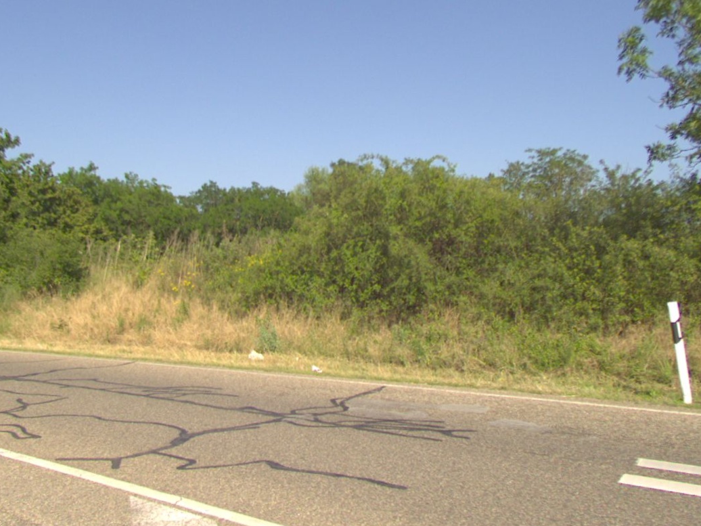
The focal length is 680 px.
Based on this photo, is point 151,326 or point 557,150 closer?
point 151,326

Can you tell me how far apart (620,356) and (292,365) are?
5245mm

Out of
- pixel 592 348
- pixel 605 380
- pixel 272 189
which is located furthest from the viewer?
pixel 272 189

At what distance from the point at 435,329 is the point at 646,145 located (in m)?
4.55

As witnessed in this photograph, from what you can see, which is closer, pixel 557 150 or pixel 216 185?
pixel 557 150

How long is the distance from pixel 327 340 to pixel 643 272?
5.75 metres

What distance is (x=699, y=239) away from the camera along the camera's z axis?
11.5 meters

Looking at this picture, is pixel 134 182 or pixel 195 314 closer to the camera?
pixel 195 314

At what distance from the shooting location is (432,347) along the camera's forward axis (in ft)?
39.9

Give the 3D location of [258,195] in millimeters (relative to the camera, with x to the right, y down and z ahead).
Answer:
(-7076, -4990, 51021)

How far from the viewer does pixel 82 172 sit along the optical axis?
5928 cm

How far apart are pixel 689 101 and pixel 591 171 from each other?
106 ft

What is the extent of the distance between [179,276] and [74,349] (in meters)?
3.87

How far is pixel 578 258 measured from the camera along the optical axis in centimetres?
1255

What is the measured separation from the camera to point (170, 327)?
15503mm

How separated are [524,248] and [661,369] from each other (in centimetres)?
390

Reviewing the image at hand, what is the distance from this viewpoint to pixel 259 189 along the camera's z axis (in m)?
53.5

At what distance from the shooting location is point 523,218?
13.9 m

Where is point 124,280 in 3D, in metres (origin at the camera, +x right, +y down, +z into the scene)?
(-6.32, 0.48, 18.33)

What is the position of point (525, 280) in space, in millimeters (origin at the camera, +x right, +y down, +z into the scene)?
(3039, 304, 12248)

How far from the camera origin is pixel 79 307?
18.0 meters

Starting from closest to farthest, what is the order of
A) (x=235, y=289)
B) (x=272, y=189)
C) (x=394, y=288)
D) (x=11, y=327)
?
1. (x=394, y=288)
2. (x=235, y=289)
3. (x=11, y=327)
4. (x=272, y=189)

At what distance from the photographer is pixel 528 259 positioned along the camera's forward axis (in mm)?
13130
